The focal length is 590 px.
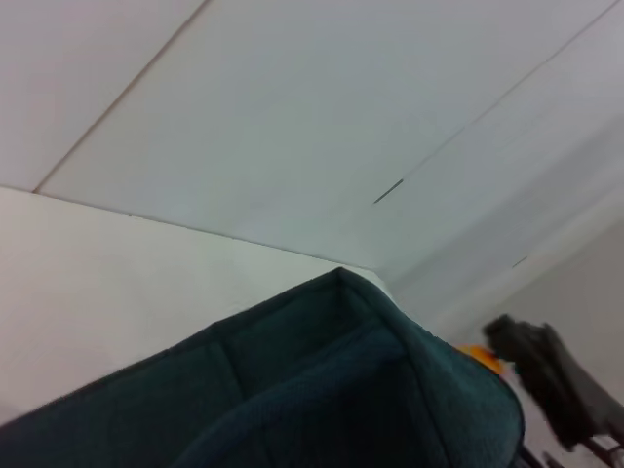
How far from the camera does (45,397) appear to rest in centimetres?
31.9

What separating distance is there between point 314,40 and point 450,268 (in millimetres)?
764

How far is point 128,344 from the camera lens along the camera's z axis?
1.298 ft

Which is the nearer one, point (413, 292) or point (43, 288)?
point (43, 288)

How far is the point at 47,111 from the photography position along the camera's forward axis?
1.194 feet

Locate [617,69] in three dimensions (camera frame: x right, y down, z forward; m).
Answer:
(0.373, -0.200, 0.717)

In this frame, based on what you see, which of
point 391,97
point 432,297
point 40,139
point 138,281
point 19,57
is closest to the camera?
point 19,57

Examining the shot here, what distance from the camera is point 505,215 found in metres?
1.00

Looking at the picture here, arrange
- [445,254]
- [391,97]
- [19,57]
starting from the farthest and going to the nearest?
[445,254], [391,97], [19,57]

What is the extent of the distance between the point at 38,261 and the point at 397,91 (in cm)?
32.4

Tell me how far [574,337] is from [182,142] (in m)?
1.42

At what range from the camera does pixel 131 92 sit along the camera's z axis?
0.38 meters

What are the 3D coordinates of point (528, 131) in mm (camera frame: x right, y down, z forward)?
(278, -131, 744)

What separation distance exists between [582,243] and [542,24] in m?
1.11

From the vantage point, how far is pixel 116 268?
0.44m

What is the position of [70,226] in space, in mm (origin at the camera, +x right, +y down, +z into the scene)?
(-167, -7, 426)

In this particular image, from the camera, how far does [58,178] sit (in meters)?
0.42

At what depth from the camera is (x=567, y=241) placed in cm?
141.9

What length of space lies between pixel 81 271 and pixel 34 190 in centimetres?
6.7

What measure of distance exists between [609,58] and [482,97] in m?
0.19

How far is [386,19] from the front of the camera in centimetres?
43.9

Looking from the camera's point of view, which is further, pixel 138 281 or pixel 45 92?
pixel 138 281

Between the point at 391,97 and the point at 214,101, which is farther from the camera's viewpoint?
the point at 391,97
